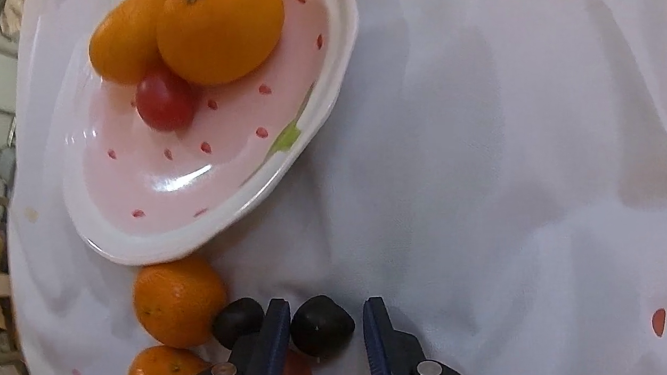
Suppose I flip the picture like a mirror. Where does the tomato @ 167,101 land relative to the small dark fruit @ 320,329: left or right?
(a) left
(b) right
(b) right
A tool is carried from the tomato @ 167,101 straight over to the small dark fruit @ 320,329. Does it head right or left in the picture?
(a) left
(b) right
(b) right
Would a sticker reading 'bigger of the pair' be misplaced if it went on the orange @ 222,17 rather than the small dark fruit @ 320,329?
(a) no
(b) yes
(a) no
